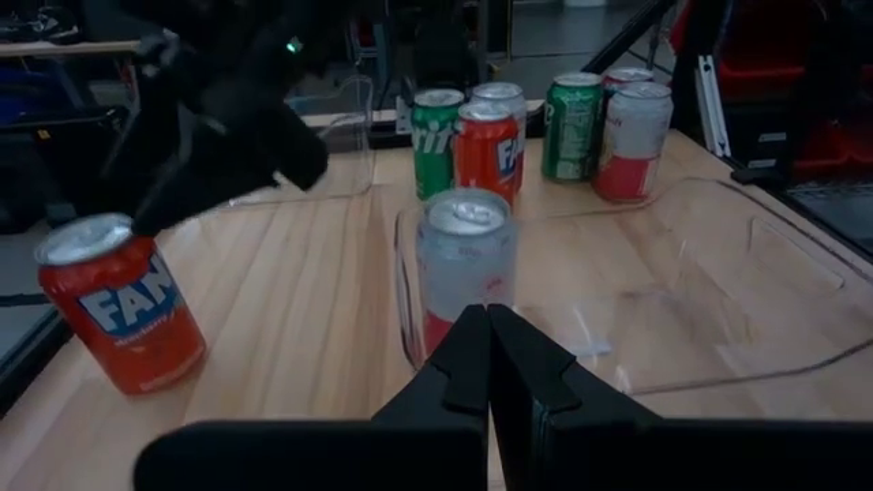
Moving the red can near (107, 281) and the green can near (574, 97) only sideways so that one eclipses the other as seen from the camera, which does the eclipsing, the green can near (574, 97) or the red can near (107, 281)?
1. the green can
2. the red can
2. the red can
Someone sharing the camera's viewpoint is told to glance toward the red can near (107, 281). With 12 o'clock straight ahead, should they glance nearer 9 o'clock or 3 o'clock?
1. 3 o'clock
2. 9 o'clock
2. 9 o'clock
To start with the rightmost of the two items in the image, which should the arm pick up, the green can near (574, 97) or the red can near (107, 281)?
1. the green can
2. the red can
1. the green can
Sweeping your eyes across from the left edge, would the silver-and-red can near (641, 104) be seen after or before the midpoint?
1. before
2. after
2. after
